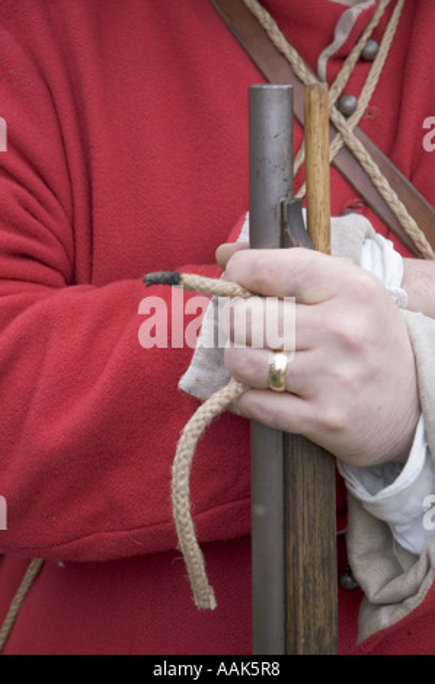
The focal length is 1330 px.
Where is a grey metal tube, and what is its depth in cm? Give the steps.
Pixel: (266, 438)
Opposite edges: (266, 85), (266, 652)
Size in pixels = 652 - 85 = 567 px
Actual size ≈ 33.6 cm
Distance from the camera = focal length · actual size / size in pixels = 1330 · 33.6 / 567 = 78.8 cm
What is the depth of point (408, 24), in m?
0.987
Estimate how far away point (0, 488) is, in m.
0.894
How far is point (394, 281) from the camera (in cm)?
88.5
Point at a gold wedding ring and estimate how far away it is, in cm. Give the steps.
Pixel: (278, 371)
Opposite edges: (275, 390), (280, 352)
Size in pixels = √((280 - 275)² + (390 - 352)²) = 38 px
Actual size ≈ 2.2 cm
Distance from the camera = focal length · actual size / size in pixels = 1330 · 2.2 / 38 = 77.0 cm
